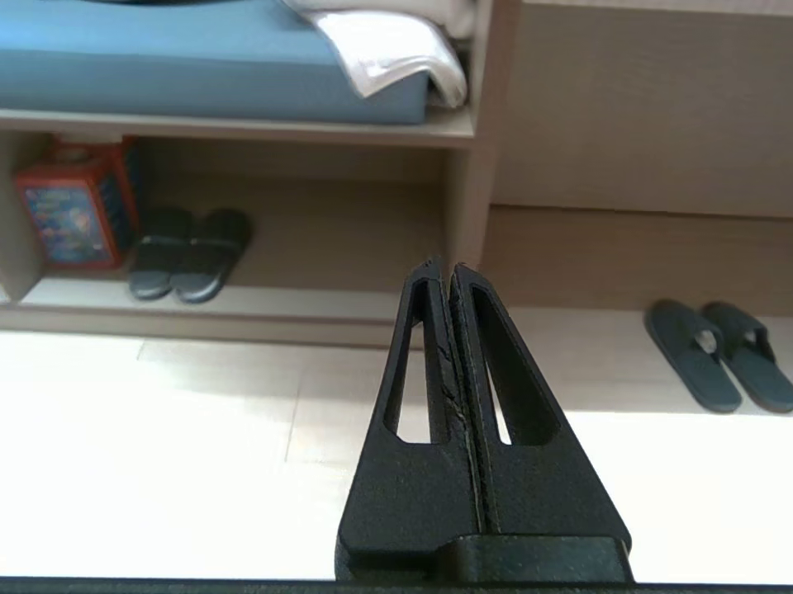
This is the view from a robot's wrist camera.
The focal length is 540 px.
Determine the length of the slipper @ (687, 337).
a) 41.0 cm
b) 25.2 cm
b) 25.2 cm
